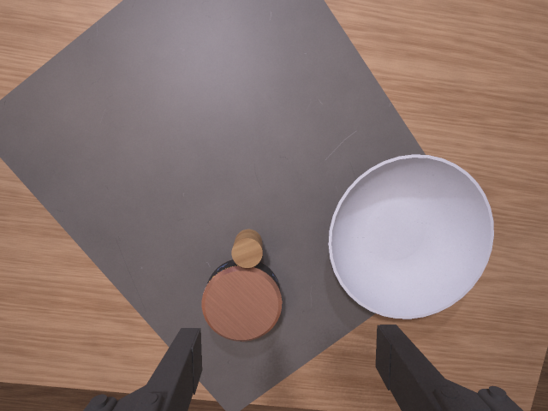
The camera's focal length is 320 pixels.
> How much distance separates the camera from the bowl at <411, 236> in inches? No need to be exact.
14
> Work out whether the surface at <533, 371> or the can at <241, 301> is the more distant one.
surface at <533, 371>
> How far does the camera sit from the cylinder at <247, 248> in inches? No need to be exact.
13
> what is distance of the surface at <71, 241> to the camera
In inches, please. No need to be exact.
14
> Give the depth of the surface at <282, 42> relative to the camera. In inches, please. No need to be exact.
13
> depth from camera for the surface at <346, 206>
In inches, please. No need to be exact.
13
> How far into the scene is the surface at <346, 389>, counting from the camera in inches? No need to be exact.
15
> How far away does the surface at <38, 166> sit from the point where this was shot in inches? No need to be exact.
13
